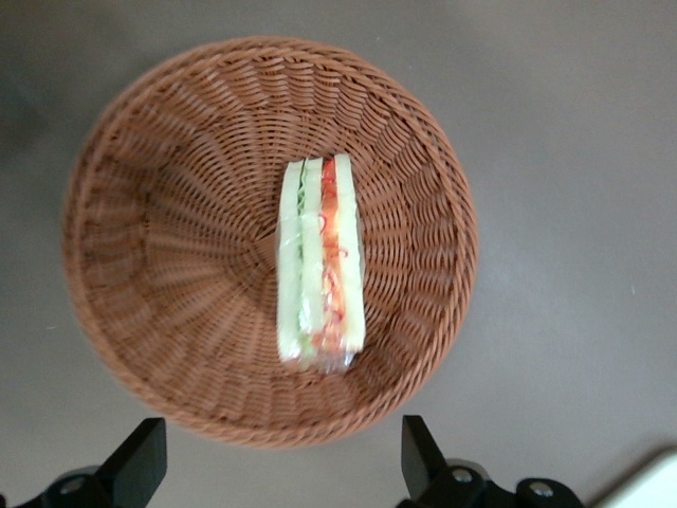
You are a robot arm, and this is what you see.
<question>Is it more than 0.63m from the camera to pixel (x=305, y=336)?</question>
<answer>no</answer>
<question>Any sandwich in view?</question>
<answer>yes</answer>
